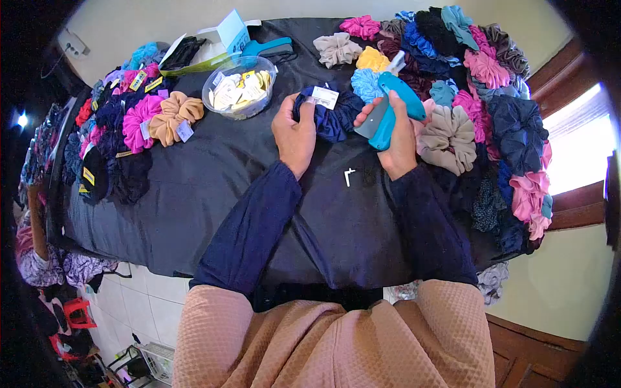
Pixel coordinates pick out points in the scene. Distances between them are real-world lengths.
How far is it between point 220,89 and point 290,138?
206 millimetres

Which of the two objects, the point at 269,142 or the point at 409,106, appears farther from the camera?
the point at 269,142

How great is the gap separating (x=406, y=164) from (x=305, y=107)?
0.575 ft

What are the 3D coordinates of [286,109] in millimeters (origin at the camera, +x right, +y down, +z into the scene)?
(-45, -138, 277)

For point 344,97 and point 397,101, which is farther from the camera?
point 344,97

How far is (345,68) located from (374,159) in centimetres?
24.6

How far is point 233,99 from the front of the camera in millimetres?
316

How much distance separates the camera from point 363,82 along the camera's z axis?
33.5 centimetres

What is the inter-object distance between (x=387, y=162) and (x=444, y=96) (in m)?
0.206

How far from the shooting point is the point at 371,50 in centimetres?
34.0

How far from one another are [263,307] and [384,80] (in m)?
0.451

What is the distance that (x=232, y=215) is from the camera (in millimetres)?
287

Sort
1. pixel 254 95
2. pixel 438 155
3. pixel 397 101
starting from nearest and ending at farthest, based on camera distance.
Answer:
pixel 397 101, pixel 438 155, pixel 254 95

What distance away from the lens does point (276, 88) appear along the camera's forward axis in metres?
0.360

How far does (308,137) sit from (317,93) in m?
0.081

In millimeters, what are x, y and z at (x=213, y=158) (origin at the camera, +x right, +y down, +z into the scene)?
(-191, -78, 330)

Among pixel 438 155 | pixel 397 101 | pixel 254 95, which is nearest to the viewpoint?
pixel 397 101

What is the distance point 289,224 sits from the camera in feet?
1.018

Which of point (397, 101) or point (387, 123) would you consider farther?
point (387, 123)

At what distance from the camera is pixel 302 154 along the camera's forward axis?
278mm

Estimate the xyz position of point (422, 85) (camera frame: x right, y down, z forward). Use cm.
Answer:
(24.2, -26.0, 35.0)

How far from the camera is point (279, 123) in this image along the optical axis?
27.6 centimetres

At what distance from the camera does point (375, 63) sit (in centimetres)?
34.1
